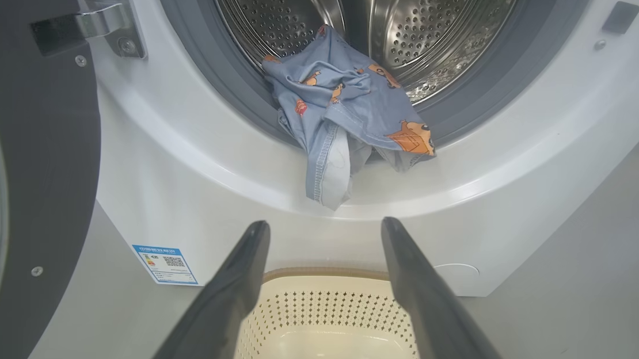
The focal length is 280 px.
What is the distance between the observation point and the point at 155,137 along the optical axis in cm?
27.2

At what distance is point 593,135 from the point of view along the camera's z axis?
0.254 meters

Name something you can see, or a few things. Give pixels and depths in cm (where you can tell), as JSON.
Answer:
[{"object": "rubber ring", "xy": [213, 79]}, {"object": "drum", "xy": [426, 22], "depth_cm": 52.8}, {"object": "door", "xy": [35, 148], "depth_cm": 17.4}]

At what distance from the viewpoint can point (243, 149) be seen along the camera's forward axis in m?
0.302

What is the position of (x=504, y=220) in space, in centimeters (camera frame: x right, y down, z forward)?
(23.0, 5.1, 34.0)

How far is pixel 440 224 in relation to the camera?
34.5cm

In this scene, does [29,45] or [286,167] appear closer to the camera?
[29,45]

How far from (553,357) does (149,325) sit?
2.119 feet

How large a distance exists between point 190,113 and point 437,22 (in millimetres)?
494

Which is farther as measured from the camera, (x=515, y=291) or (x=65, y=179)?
(x=515, y=291)

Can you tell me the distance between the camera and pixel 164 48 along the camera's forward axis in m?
0.234

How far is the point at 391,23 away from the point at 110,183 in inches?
20.65

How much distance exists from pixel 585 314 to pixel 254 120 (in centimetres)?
66.7

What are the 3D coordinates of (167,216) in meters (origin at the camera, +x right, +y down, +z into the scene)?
(-0.181, 0.044, 0.345)

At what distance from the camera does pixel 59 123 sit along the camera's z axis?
186 millimetres

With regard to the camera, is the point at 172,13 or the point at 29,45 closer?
the point at 29,45

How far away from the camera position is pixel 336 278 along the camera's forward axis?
385mm

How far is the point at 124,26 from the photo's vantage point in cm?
21.7
